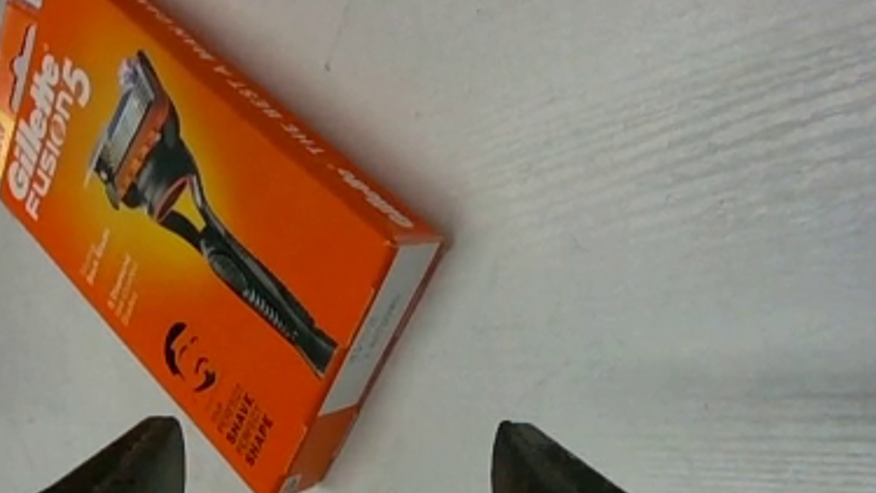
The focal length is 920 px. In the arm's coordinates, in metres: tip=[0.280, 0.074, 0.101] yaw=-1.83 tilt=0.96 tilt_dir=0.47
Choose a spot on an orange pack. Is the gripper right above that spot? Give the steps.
Orange pack: at (258, 272)
Going straight down, the gripper lands at: (612, 323)
Gap right in the image ≈ -0.096 m
Gap up in the image ≈ 0.003 m
Image right, in the arm's axes = (cos(yaw), sin(yaw)) = (cos(-1.83), sin(-1.83)) = (-0.256, -0.967)
Image up, in the arm's axes = (-sin(yaw), cos(yaw)) = (0.967, -0.256)
Move = gap right × image right + gap up × image up = -0.096 × (-0.256, -0.967) + 0.003 × (0.967, -0.256) = (0.027, 0.092) m
Target = tip + move = (0.280, 0.074) + (0.027, 0.092) = (0.307, 0.166) m
Length of the move = √(0.027² + 0.092²) = 0.096 m
Lined up (within 0.02 m)? 0.096 ≥ 0.02, so no
